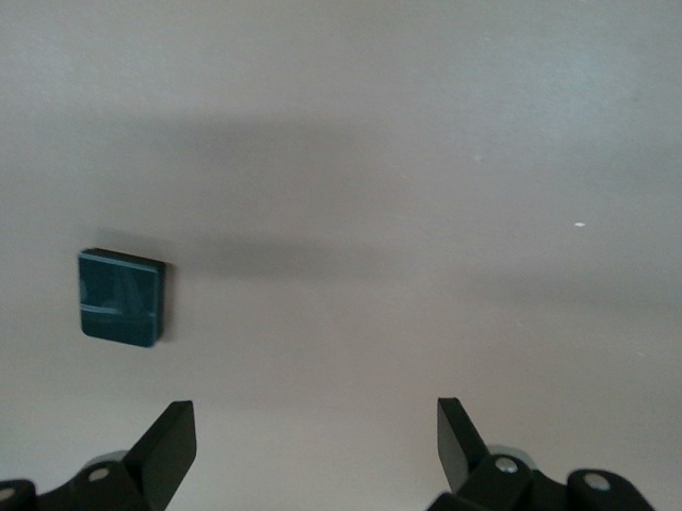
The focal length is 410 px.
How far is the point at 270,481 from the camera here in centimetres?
43.8

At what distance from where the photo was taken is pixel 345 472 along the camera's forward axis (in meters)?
0.425

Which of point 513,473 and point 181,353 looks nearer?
point 513,473

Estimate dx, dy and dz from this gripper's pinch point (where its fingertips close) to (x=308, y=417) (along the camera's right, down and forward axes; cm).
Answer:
(-2.4, 9.9, 24.3)

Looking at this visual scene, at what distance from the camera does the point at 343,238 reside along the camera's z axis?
34.4 cm

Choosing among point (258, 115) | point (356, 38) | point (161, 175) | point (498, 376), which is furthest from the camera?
point (498, 376)

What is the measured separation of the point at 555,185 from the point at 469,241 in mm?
77

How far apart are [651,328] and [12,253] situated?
57.0 cm

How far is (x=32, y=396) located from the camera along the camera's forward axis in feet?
1.398

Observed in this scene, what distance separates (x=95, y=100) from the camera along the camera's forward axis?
0.323 meters

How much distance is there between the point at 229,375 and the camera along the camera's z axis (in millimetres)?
398

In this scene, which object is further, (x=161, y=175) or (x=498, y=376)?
(x=498, y=376)

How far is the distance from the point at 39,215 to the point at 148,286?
11.6 centimetres

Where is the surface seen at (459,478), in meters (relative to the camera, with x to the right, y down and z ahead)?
(0.034, 0.064, 0.118)

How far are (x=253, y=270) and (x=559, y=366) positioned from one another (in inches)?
11.24

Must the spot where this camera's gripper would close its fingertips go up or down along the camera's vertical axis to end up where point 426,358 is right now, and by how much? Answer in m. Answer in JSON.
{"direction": "down", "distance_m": 0.032}

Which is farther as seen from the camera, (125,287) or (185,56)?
(125,287)

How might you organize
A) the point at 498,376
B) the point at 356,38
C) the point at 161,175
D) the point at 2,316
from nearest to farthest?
the point at 356,38 → the point at 161,175 → the point at 498,376 → the point at 2,316

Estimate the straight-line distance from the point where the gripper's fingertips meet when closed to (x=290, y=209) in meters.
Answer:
0.204

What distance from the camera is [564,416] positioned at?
0.382 meters

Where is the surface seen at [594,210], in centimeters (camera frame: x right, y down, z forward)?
(19.5, -3.7, 31.9)

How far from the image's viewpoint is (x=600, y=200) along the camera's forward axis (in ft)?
1.037

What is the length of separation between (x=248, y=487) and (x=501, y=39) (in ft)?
1.579

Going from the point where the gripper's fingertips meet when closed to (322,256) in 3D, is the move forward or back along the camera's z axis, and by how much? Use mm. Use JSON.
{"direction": "forward", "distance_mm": 187}

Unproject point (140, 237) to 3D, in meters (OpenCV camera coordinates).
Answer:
(-0.178, -0.017, 0.359)

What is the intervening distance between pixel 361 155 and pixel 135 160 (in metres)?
0.185

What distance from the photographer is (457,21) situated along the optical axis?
285 mm
